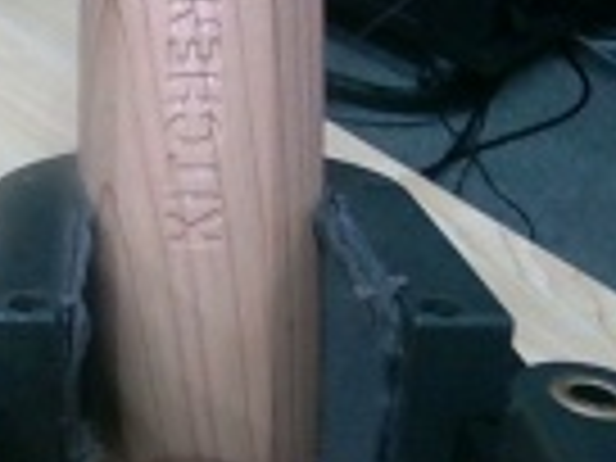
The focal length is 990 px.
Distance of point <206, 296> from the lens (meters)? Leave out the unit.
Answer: 0.091
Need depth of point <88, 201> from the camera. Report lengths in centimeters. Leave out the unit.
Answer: 9.4
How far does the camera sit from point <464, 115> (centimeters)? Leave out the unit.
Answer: 170.2
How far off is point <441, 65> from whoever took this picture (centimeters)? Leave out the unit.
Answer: 169.2
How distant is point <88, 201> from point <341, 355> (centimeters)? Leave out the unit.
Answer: 2.8
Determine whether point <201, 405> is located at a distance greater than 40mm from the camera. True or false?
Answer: True.
